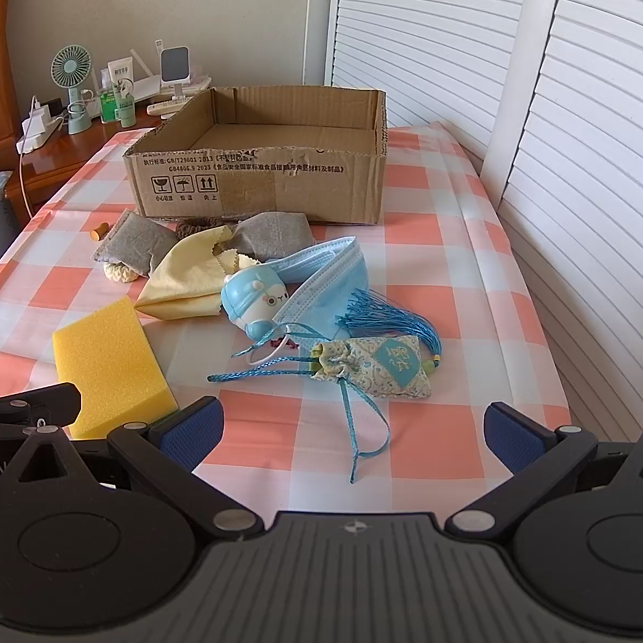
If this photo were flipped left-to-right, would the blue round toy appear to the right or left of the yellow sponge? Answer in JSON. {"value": "left"}
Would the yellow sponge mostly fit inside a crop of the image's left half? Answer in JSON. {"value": "yes"}
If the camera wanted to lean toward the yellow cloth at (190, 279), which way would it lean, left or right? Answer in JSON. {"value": "left"}
